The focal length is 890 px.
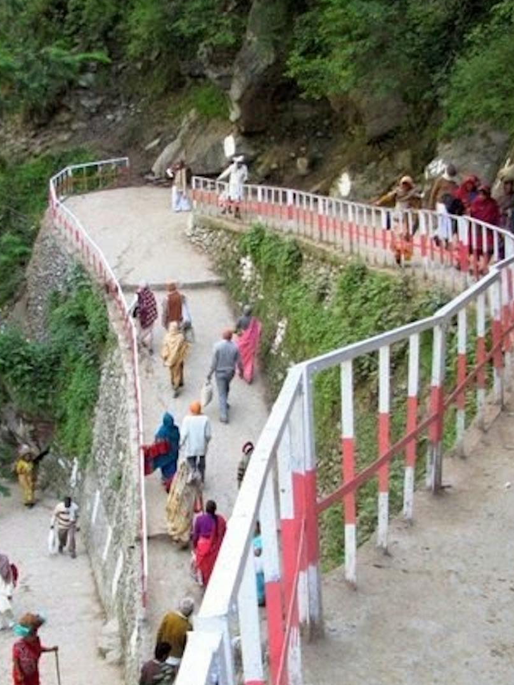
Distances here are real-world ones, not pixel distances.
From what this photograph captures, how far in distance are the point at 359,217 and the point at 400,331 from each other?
10.5 metres

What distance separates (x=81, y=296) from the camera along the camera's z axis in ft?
66.6

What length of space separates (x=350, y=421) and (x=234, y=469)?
827cm

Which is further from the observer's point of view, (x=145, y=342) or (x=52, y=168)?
(x=52, y=168)

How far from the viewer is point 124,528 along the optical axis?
12.8m

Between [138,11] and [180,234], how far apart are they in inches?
451

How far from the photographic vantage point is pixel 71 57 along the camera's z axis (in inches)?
451

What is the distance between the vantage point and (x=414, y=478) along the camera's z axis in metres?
6.55

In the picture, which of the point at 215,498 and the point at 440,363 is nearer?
the point at 440,363

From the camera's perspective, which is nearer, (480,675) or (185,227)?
(480,675)

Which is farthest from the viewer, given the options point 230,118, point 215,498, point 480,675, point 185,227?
point 230,118

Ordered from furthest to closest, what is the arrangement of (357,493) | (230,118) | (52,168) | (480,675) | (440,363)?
(52,168) > (230,118) > (357,493) > (440,363) > (480,675)

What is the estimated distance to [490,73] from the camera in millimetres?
15960

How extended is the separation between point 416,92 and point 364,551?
1800 cm

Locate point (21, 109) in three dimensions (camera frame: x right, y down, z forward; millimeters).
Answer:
(-3147, -3119, 11904)

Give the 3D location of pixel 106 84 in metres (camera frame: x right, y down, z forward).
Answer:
(-5.87, -10.07, 34.87)

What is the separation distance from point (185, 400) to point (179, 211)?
11156 mm

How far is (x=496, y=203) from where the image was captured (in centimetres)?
1361

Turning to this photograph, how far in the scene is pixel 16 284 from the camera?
27295 millimetres

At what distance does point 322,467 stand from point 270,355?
4.56 metres

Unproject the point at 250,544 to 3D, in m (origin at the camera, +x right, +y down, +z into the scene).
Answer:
(-0.02, 0.55, 2.42)

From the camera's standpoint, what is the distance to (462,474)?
20.7 feet

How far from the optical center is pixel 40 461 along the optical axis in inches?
780
